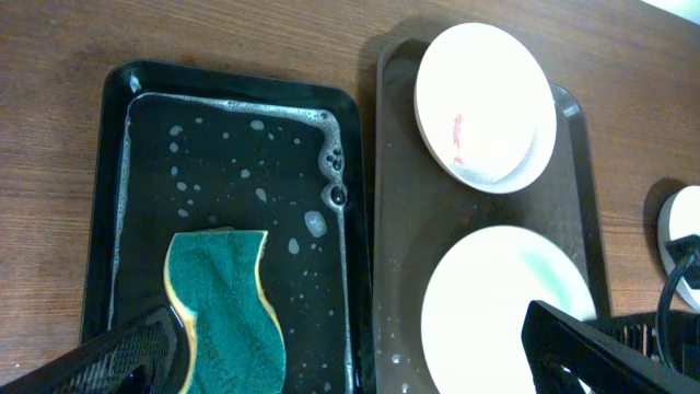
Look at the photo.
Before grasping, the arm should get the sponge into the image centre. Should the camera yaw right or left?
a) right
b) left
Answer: b
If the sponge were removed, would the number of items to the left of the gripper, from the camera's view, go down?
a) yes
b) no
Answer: a
